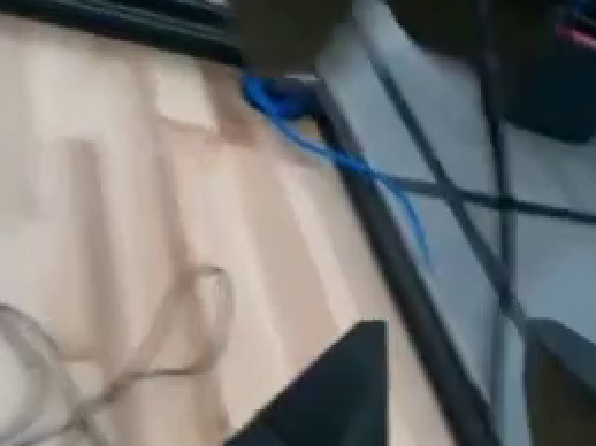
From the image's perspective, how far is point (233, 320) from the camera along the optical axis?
1.470 ft

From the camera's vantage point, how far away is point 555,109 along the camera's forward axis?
2.761 meters

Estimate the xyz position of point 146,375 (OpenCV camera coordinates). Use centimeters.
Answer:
(-7.7, 8.0, 39.7)

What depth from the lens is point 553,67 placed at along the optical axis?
265.1 cm

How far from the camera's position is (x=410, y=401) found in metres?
0.452

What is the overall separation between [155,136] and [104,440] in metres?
0.248

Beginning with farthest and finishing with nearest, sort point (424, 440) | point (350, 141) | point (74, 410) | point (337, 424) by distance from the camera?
point (350, 141)
point (424, 440)
point (74, 410)
point (337, 424)

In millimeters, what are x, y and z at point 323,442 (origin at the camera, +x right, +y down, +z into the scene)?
(2, 20, 67)

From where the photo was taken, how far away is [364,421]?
0.074 m

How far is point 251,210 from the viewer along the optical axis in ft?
1.741

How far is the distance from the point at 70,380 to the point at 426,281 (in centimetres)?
24.9

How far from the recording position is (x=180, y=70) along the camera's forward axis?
0.628 meters

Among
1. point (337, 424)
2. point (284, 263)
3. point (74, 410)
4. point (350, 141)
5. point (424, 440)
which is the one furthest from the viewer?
point (350, 141)

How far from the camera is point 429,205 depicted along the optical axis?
7.004 feet

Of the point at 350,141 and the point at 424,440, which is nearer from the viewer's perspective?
the point at 424,440

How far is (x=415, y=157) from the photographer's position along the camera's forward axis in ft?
7.603

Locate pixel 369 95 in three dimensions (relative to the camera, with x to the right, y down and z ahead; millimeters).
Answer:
(247, -430, 2499)

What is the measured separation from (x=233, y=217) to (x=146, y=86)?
0.146m

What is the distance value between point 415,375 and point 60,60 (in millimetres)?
344

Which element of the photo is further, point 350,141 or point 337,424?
point 350,141

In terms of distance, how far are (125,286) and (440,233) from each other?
169.3 cm

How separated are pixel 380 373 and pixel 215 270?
39.2 centimetres

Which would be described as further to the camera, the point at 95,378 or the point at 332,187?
the point at 332,187
